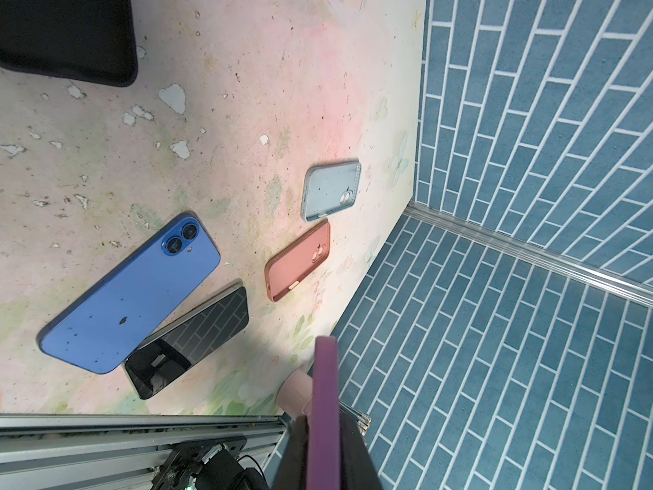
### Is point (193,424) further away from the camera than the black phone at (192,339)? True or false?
true

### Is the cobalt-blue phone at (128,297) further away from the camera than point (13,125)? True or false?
true

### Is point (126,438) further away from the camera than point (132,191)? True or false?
true

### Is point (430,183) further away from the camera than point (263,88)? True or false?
true

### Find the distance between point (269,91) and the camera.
0.29 meters

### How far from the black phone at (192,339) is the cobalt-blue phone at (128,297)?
0.10 meters

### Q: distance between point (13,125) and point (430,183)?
0.81 meters

